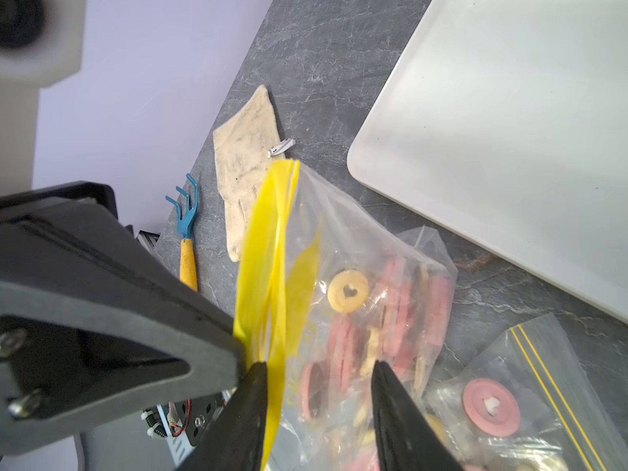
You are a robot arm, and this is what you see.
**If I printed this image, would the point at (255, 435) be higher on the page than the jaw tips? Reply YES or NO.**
NO.

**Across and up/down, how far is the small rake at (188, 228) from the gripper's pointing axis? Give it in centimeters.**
23 to the left and 11 down

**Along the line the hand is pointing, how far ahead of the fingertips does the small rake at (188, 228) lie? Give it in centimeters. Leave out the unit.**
34

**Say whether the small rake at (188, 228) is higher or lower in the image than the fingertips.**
Higher.

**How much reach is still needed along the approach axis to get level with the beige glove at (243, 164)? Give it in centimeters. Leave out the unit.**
34

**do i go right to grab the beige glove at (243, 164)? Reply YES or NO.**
NO.

